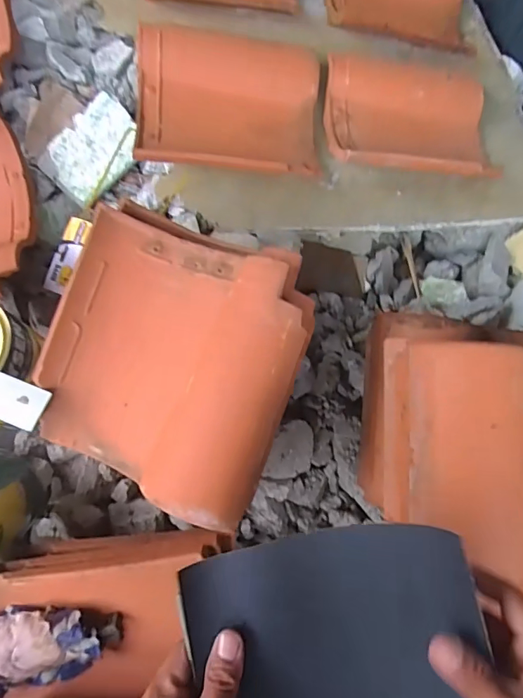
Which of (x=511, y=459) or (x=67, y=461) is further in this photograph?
(x=67, y=461)

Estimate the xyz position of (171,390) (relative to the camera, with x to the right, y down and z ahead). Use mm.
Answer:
(-115, 53, 566)

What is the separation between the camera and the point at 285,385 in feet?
1.762

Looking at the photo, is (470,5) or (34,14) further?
(470,5)

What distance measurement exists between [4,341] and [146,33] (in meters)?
0.564

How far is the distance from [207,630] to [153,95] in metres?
0.796

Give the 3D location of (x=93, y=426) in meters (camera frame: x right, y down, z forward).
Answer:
(-0.226, 0.105, 0.597)

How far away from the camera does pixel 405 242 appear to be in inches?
36.28

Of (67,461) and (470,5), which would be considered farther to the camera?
(470,5)

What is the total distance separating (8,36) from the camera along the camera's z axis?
2.780 ft

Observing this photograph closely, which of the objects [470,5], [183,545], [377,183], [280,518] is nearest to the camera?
[183,545]

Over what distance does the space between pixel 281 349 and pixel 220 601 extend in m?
0.272

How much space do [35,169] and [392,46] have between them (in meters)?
0.800

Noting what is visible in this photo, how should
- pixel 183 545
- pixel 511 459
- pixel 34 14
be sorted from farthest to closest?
pixel 34 14, pixel 183 545, pixel 511 459

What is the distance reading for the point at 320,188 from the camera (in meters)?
0.779

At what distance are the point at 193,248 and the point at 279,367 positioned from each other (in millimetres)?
213

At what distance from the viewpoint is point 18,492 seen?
69.6 centimetres

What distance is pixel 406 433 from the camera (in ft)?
1.651

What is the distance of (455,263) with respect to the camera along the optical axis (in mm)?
938

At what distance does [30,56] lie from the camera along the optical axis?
922 mm

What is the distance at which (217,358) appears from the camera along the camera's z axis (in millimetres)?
554

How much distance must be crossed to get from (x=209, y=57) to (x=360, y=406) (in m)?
0.655

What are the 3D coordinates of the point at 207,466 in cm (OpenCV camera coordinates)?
(-6.4, 13.8, 52.4)
